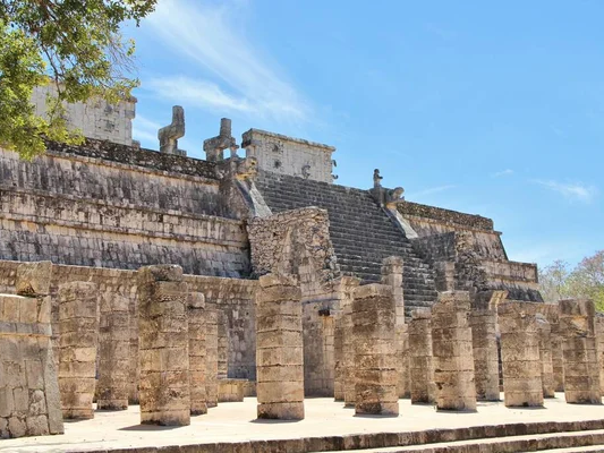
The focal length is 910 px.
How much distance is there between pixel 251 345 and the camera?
23.3m

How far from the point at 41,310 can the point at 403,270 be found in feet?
53.1

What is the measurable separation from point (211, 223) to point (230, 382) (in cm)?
537

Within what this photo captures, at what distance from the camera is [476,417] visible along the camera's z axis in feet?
46.1

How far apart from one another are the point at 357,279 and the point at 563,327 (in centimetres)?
520

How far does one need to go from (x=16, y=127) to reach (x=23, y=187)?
8885 mm

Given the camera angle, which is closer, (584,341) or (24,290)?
(24,290)

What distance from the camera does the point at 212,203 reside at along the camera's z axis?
25.5 meters

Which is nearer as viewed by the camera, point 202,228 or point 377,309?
point 377,309

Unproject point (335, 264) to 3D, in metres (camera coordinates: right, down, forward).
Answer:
(0.84, 0.94, 22.68)

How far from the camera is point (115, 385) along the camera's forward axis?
16539 mm

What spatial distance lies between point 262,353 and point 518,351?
611 centimetres

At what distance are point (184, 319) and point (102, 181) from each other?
10.9m

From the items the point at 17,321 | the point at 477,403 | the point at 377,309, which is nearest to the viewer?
the point at 17,321

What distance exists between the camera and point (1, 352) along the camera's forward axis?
1047cm

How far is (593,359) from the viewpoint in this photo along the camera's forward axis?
18885 millimetres

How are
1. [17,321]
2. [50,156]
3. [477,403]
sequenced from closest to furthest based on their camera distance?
[17,321], [477,403], [50,156]

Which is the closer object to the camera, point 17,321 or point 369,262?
point 17,321

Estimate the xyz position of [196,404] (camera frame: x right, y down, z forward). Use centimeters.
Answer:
(-179, 304, 1551)

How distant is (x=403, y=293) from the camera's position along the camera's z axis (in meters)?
24.7

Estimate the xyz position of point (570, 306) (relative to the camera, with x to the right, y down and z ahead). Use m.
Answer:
(5.58, 1.66, 19.05)

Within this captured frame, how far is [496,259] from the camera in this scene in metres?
34.9

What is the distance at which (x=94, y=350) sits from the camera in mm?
14852
